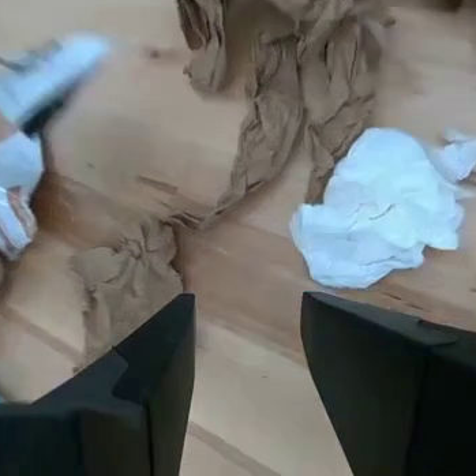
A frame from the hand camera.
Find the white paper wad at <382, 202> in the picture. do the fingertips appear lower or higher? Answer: Lower
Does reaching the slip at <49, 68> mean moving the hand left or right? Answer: Left
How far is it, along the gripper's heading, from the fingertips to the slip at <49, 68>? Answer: 9.9 cm
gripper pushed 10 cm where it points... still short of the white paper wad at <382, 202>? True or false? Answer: False
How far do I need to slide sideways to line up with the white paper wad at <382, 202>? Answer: 6.0 cm right
